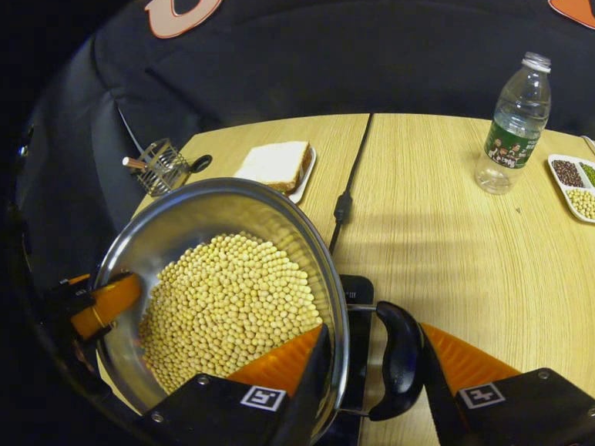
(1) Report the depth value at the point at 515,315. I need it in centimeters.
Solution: 15.9 cm
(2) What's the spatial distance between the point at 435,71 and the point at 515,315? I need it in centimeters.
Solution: 58.5 cm
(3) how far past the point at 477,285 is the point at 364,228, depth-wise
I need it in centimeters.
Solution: 8.8 cm
